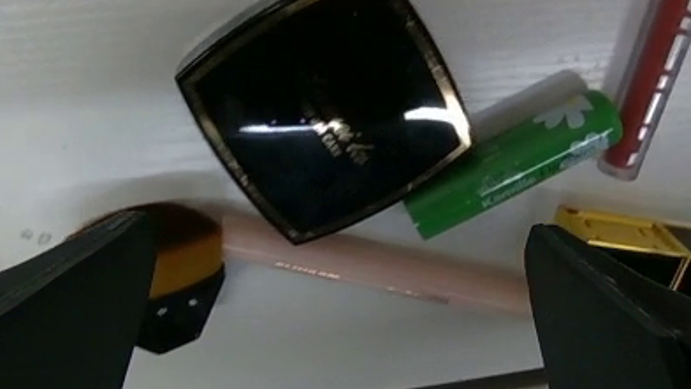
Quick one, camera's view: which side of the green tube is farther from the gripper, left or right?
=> right
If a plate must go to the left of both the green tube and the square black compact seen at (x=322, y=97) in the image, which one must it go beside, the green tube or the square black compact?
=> the square black compact
